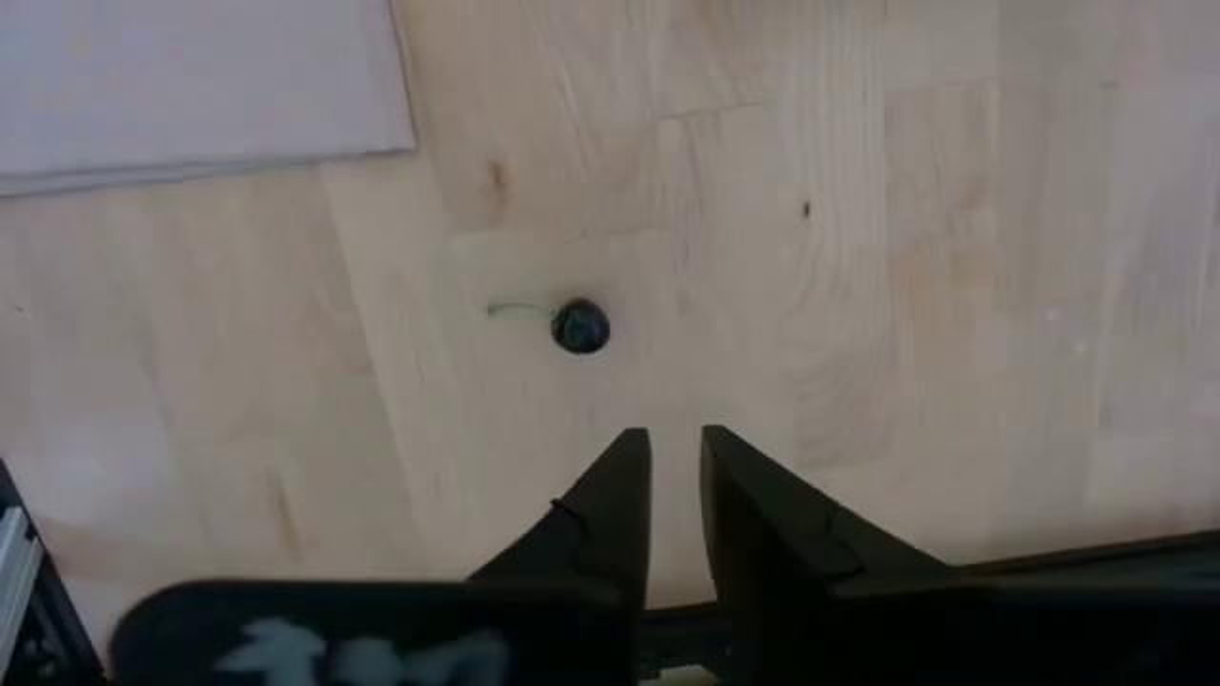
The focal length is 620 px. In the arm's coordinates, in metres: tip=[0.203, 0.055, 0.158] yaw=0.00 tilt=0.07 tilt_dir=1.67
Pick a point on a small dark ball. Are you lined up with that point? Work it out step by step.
Small dark ball: pixel (582, 322)
Spot straight below the gripper: (641, 279)
Gap right in the picture ≈ -0.025 m
Gap up in the picture ≈ -0.015 m
Picture right, in the arm's axes = (cos(yaw), sin(yaw)) = (cos(0.00), sin(0.00)) = (1.000, 0.000)
Picture up, in the arm's axes = (-sin(yaw), cos(yaw)) = (0.000, 1.000)
Move = gap right · picture right + gap up · picture up = -0.025 · (1.000, 0.000) + (-0.015) · (0.000, 1.000) = (-0.025, -0.015) m
Target = tip + move = (0.203, 0.055) + (-0.025, -0.015) = (0.178, 0.040) m
Length of the move = √((-0.025)² + (-0.015)²) = 0.029 m
Lined up (within 0.02 m)? 0.029 ≥ 0.02, so no
